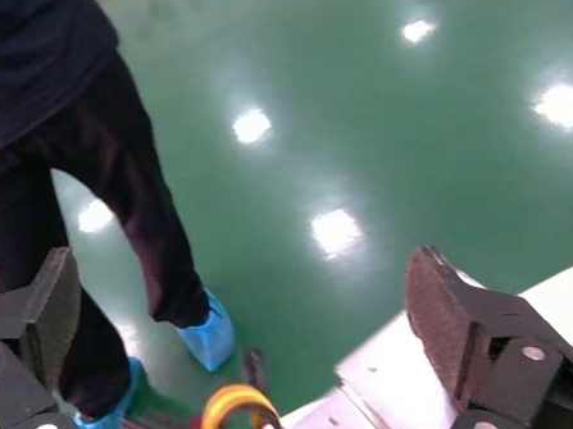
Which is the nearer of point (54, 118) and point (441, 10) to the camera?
point (54, 118)

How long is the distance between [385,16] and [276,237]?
1185 mm

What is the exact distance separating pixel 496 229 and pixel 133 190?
89.1cm

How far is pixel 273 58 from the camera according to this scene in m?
2.381

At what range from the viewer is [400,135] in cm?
179.1

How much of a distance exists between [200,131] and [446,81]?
88.4 cm

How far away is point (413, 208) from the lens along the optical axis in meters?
1.562

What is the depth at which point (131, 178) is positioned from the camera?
1006 millimetres

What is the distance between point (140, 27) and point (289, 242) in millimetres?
2097

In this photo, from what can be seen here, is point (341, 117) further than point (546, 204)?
Yes

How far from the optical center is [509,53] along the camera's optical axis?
1.913 metres

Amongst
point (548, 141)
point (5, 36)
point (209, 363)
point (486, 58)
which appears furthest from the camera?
point (486, 58)

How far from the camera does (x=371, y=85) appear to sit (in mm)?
2024

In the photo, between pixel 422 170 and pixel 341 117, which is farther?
pixel 341 117

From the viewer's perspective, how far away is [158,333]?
1.498 meters

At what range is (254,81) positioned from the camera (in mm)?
2295

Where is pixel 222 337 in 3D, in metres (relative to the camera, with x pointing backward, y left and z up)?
(-1.370, 0.162, -0.306)

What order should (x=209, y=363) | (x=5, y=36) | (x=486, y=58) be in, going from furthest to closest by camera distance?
(x=486, y=58) > (x=209, y=363) > (x=5, y=36)

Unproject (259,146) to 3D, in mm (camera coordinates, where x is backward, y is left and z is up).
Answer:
(-1967, 101, 235)

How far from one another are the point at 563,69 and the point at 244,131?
100.7 cm

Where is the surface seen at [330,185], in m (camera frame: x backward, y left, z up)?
(-1.720, -0.123, 0.087)

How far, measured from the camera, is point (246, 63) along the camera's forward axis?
7.948 ft

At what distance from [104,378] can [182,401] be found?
0.222m
